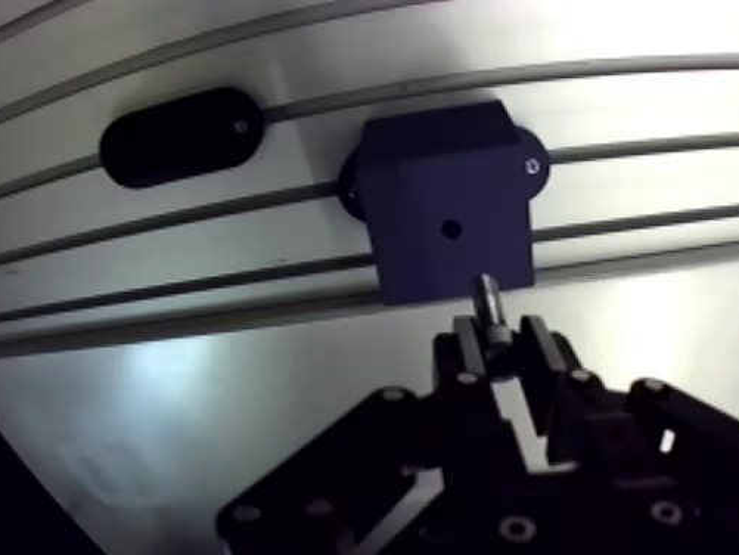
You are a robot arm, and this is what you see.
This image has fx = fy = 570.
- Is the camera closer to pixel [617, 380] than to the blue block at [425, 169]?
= no
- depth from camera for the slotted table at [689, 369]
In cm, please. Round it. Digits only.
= 37
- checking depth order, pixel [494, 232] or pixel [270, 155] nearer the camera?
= pixel [494, 232]
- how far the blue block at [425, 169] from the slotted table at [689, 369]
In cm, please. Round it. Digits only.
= 28
